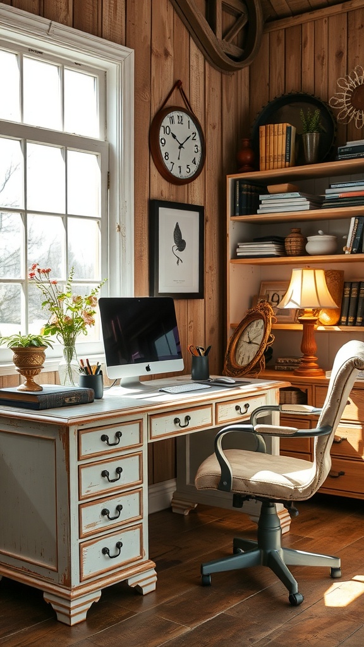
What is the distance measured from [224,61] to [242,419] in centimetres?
222

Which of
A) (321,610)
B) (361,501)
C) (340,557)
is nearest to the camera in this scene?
(321,610)

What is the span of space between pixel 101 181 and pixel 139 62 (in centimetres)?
68

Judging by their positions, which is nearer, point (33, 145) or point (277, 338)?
point (33, 145)

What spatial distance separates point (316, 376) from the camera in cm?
394

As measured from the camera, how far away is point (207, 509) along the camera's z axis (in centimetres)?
386

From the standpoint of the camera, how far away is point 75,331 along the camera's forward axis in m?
3.10

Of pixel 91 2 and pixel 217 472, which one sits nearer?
pixel 217 472

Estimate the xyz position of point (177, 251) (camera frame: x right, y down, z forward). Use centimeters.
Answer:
(-2, -41, 398)

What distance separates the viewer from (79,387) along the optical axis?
289cm

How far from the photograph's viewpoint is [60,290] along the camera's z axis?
3387mm

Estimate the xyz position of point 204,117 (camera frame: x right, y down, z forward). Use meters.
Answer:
(0.13, -1.23, 4.19)

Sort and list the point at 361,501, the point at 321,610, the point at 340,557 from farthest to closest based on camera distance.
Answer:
the point at 361,501 > the point at 340,557 > the point at 321,610

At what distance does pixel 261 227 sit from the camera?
4.58 m

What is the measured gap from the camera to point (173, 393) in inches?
122

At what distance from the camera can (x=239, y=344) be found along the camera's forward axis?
13.2 ft

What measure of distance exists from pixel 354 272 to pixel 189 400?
1645 mm

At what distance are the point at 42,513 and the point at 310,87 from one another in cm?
305

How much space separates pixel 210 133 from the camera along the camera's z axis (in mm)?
4246

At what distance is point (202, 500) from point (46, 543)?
139 cm

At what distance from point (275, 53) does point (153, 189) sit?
4.59 ft

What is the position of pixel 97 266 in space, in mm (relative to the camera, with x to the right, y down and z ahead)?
(-435, -295, 3615)

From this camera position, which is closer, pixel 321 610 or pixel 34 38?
pixel 321 610
